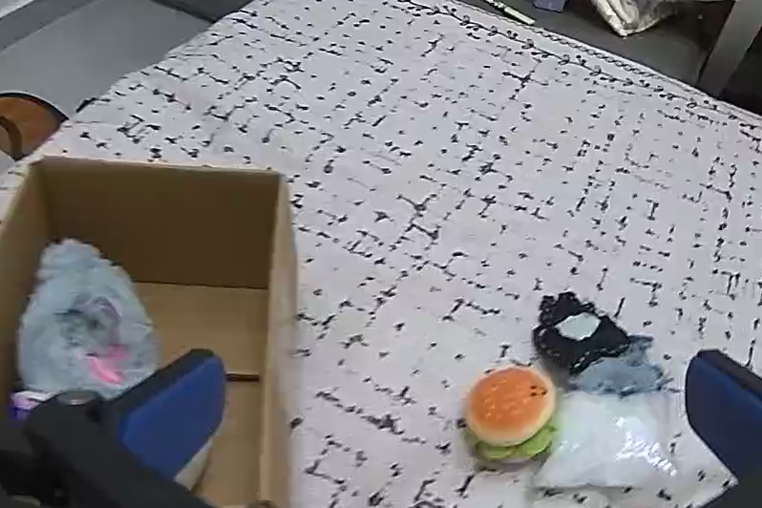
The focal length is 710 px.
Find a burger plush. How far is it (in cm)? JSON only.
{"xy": [511, 409], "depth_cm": 36.4}
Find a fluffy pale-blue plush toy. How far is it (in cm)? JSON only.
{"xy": [86, 331], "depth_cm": 32.0}
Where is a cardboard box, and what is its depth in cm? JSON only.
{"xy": [203, 241], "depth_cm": 40.4}
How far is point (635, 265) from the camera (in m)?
0.52
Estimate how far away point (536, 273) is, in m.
0.49
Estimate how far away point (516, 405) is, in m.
0.37
